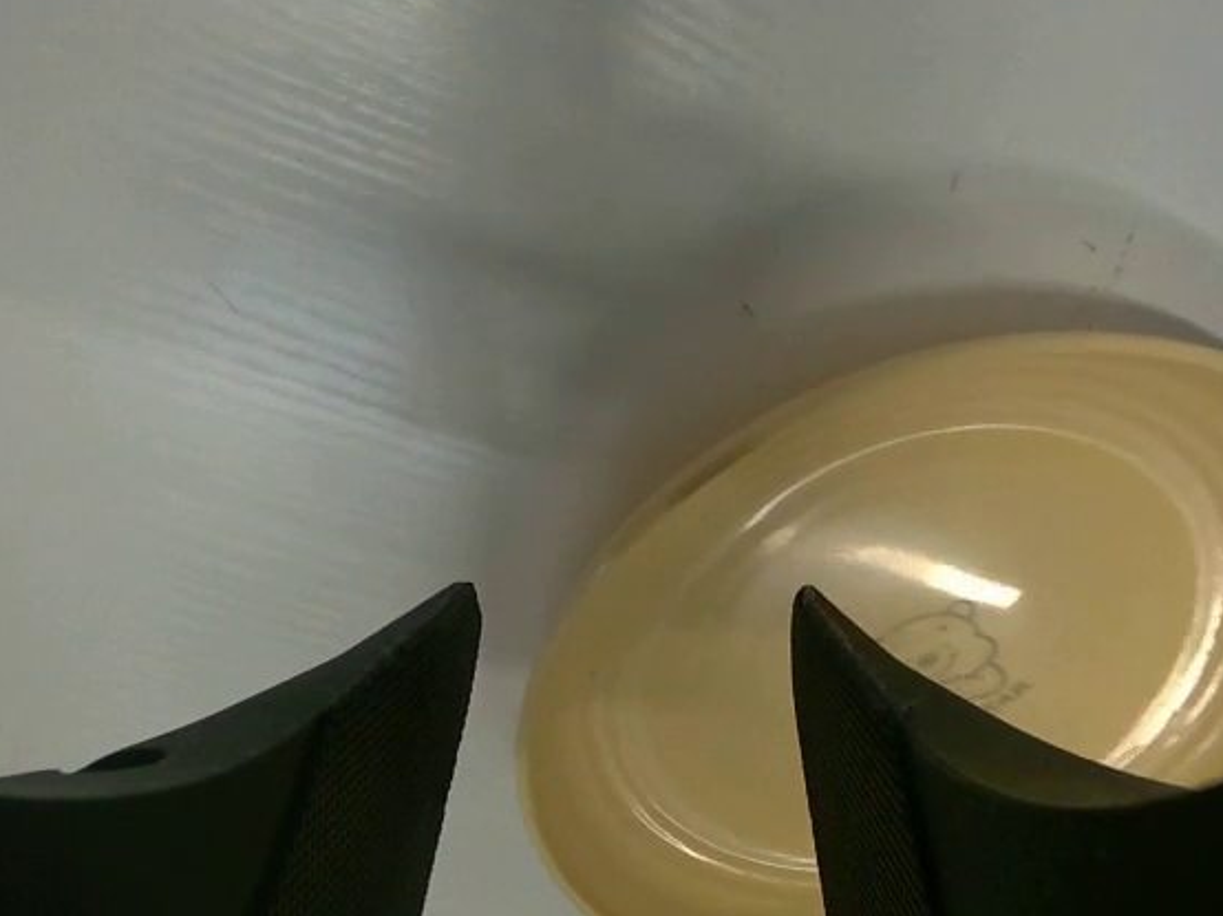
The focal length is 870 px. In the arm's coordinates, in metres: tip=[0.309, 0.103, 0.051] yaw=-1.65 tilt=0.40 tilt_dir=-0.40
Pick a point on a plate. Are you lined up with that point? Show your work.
Plate: pixel (1102, 533)
Where the gripper would land: (619, 539)
Error right in the picture ~ 0.109 m
Error up in the picture ~ -0.012 m
Picture right, in the arm's axes = (cos(yaw), sin(yaw)) = (cos(-1.65), sin(-1.65)) = (-0.079, -0.997)
Picture up, in the arm's axes = (-sin(yaw), cos(yaw)) = (0.997, -0.079)
Move = error right * picture right + error up * picture up = 0.109 * (-0.079, -0.997) + (-0.012) * (0.997, -0.079) = (-0.021, -0.108) m
Target = tip + move = (0.309, 0.103) + (-0.021, -0.108) = (0.288, -0.005) m
Distance to move = sqrt((-0.021)**2 + (-0.108)**2) = 0.110 m
Lined up (within 0.02 m)? 0.110 >= 0.02, so no
